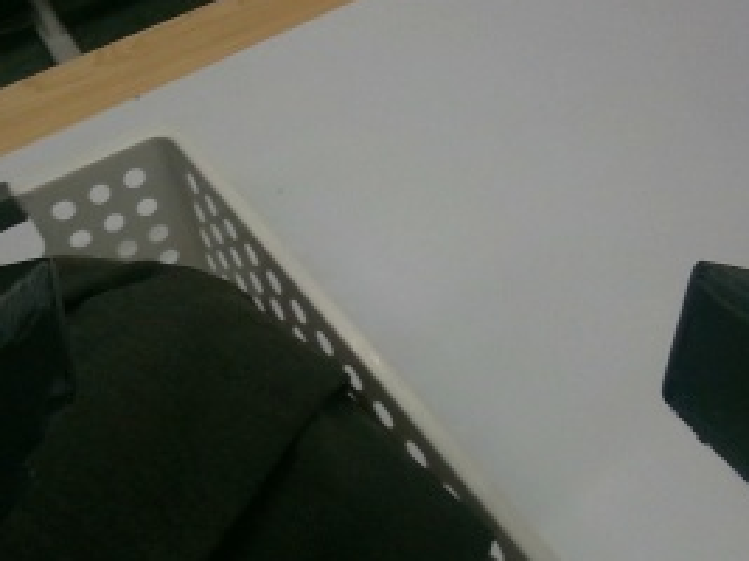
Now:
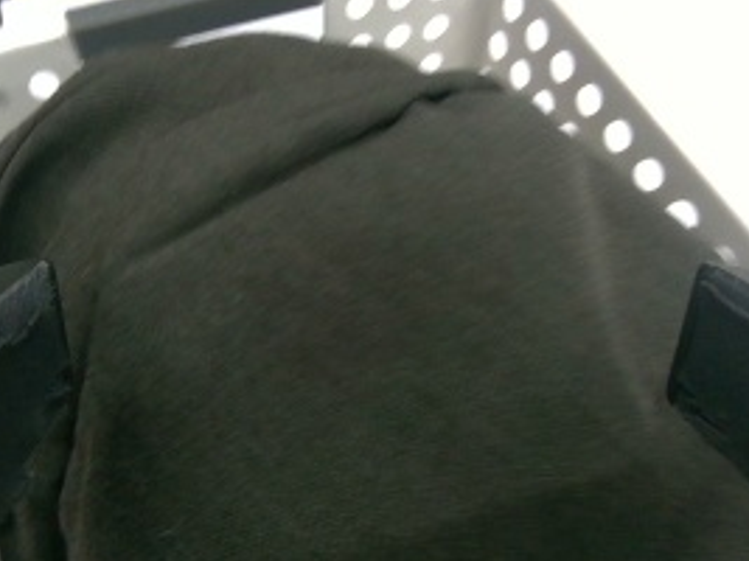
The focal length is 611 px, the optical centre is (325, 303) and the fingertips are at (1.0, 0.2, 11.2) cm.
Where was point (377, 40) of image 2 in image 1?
[96, 230]
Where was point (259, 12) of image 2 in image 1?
out of view
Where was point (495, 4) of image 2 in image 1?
[184, 182]
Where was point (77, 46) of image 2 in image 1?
out of view
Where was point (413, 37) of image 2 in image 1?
[130, 219]
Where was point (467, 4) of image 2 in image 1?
[165, 184]
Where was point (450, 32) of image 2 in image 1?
[161, 207]
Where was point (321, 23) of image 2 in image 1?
[36, 230]
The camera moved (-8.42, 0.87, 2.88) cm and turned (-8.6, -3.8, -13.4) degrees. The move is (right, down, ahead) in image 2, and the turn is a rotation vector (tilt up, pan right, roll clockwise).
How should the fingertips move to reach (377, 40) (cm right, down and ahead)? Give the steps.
Same point in image 1: (96, 230)
Lens distortion: small
With the camera's turn undone = (96, 230) rotated by (8.6, 3.8, 13.4) degrees = (168, 90)
Shift in x = 168 - 377 = -209 px
Pixels from centre = 168 - 325 = -157 px
Depth = (focal length * move right - pixels from centre * move ahead) / shift = (611 * (-8.42) - (-157) * 2.88) / (-209) = (-5144.62 - (-452.16)) / (-209) = -4692.46 / (-209) = 22.5 cm
Right of the camera = (x - centre x) * depth / focal length = (377 - 325) * 22.5 / 611 = 1.9 cm
Down from the camera = (y - centre y) * depth / focal length = (40 - 303) * 22.5 / 611 = -9.7 cm
Offset = (right, down, depth) - fingertips = (1.9, -9.7, 22.5) - (1.0, 0.2, 11.2) = (0.9, -9.9, 11.3) cm
Would the fingertips close on that exact spot? no
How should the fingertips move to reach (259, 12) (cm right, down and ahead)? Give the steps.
Same point in image 1: out of view, so can't triangulate
Depth ~ 20.2 cm
Right of the camera = (x - centre x) * depth / focal length = (259 - 325) * 20.2 / 611 = -2.2 cm
Down from the camera = (y - centre y) * depth / focal length = (12 - 303) * 20.2 / 611 = -9.6 cm
Offset = (right, down, depth) - fingertips = (-2.2, -9.6, 20.2) - (1.0, 0.2, 11.2) = (-3.2, -9.8, 9.0) cm
Would the fingertips close on that exact spot? no
